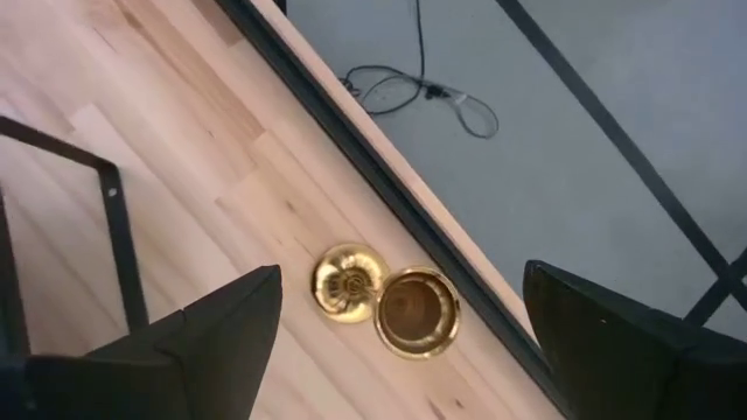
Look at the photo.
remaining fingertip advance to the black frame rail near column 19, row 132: 4.4 in
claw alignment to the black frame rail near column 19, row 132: Left: 8.0 in / up: 1.0 in
